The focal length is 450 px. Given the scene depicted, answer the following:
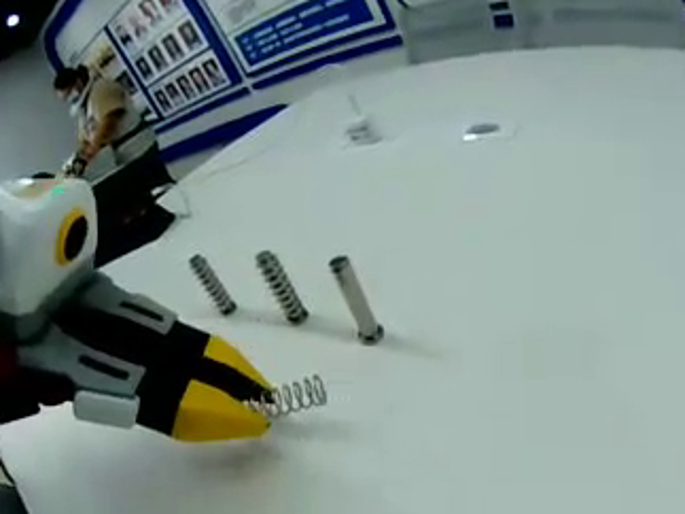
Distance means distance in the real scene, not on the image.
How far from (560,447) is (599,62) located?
79.1cm

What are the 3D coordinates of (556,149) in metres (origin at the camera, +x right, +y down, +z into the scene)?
(0.218, -0.119, 0.414)

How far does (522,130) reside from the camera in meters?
0.481

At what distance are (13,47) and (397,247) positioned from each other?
5.254 meters

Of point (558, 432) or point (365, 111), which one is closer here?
point (558, 432)

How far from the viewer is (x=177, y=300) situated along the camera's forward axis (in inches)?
17.15

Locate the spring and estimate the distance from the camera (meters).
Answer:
(297, 393), 0.228 meters

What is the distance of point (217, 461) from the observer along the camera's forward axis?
0.753 feet

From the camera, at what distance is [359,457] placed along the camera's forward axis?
0.201 metres

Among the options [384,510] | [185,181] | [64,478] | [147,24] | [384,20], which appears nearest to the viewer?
[384,510]

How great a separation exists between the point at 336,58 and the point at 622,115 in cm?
230.1

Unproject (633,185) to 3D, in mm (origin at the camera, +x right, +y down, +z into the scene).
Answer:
(243, -74, 317)

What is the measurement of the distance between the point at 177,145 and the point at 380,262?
3.859 meters

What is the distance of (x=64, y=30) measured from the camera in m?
3.367

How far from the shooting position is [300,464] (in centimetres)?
21.0

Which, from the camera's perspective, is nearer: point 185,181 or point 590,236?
point 590,236

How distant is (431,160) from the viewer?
49.0cm

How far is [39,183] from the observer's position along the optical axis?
0.175 meters
